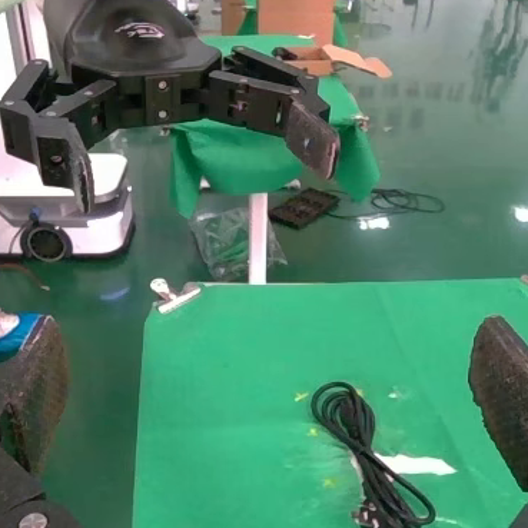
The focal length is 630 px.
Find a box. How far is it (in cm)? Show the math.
Pixel: (295, 0)
Edge pixels: (258, 10), (334, 10)
Span in the image = 334 − 258 = 76 px
Physical span ≈ 27.5 cm
Distance = focal length × physical span / span in the image = 630 × 27.5 / 76 = 228.0 cm
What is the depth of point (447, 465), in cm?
63.2
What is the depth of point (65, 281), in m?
2.122
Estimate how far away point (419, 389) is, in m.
0.727
